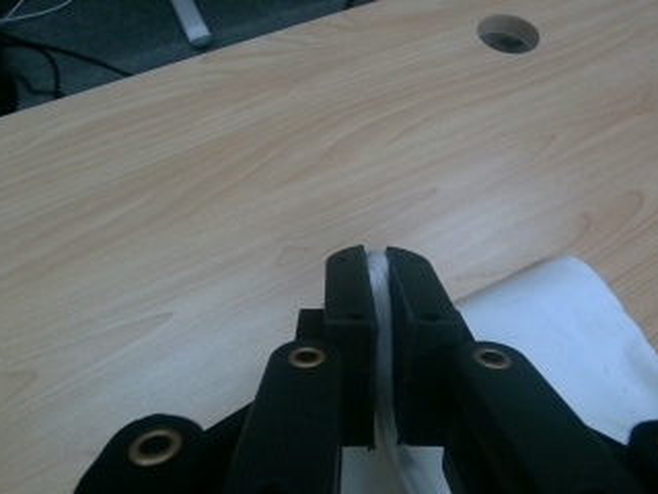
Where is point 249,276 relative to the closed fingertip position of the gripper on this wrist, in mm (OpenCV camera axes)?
(-55, 10, 142)

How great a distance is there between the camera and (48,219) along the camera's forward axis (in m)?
0.273

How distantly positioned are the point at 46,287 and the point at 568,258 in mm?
297

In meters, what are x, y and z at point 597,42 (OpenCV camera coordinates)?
(0.216, -0.165, 0.356)

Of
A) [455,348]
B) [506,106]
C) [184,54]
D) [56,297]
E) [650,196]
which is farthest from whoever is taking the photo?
[184,54]

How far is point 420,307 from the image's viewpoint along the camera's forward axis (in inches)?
3.13

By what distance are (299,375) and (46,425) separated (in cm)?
21.2

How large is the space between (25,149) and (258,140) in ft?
0.519

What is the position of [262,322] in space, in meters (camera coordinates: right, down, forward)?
(-0.036, 0.041, 0.242)

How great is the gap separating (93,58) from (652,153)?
1540 mm

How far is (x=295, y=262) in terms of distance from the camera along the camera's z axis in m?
0.260

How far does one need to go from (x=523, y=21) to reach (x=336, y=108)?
0.186 meters

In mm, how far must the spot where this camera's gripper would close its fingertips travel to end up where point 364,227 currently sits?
160

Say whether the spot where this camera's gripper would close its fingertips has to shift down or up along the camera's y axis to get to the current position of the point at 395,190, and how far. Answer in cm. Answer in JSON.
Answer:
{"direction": "up", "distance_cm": 4.3}

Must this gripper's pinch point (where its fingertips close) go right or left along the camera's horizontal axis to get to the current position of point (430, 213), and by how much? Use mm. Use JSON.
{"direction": "right", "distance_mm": 53}

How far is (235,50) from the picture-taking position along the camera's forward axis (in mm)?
349

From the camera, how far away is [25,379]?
22.6cm

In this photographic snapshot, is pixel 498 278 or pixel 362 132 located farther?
pixel 362 132

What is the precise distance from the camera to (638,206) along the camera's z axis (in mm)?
279

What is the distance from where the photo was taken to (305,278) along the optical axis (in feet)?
0.834

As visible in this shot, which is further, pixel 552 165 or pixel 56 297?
pixel 552 165

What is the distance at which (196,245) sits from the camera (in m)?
0.264

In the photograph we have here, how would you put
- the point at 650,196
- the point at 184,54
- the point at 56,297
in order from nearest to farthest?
the point at 56,297, the point at 650,196, the point at 184,54

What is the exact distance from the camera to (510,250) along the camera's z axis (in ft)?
0.866

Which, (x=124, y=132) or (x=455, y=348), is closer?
(x=455, y=348)

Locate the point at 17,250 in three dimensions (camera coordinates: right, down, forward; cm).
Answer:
(-18.6, 0.2, 26.2)

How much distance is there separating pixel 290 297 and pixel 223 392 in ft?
0.199
